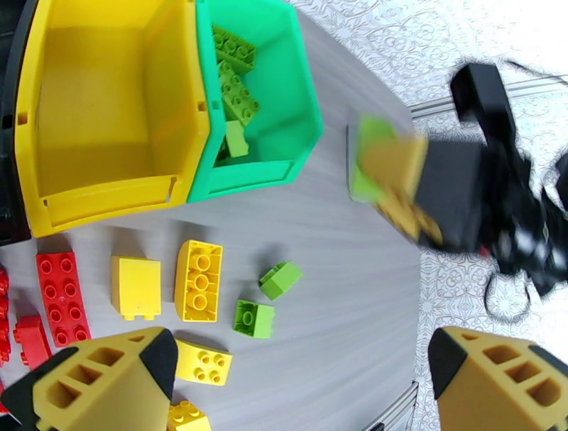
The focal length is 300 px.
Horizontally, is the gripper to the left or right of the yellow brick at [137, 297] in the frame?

right

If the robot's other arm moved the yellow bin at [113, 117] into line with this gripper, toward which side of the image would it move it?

right

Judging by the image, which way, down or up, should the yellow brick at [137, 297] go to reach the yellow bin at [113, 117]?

up

